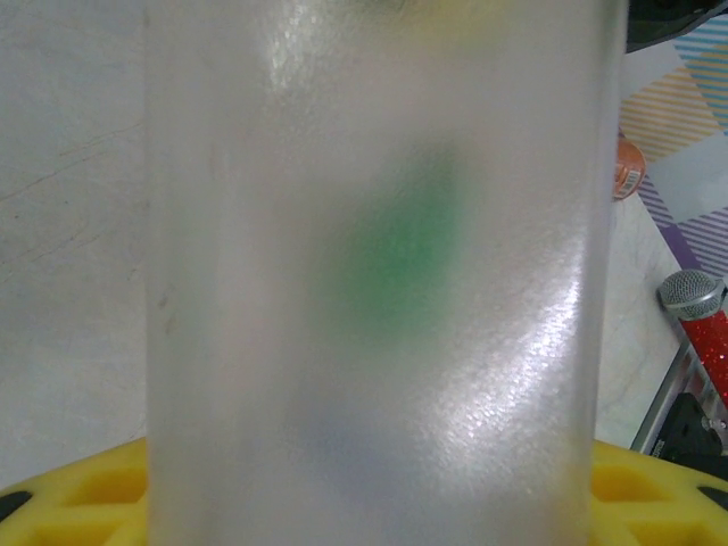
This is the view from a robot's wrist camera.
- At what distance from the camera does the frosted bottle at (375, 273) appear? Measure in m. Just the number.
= 0.057
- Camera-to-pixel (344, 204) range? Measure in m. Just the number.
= 0.057
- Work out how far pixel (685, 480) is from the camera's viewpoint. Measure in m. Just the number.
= 0.064
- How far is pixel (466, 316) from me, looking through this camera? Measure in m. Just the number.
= 0.057
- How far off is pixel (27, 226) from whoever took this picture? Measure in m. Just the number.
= 0.206
